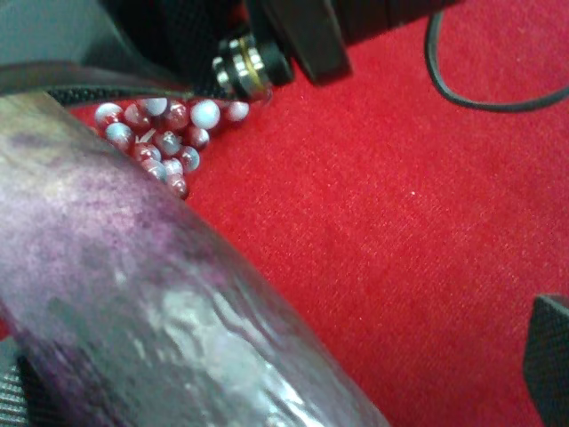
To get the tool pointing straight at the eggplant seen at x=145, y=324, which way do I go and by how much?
27 mm left, then 22 mm up
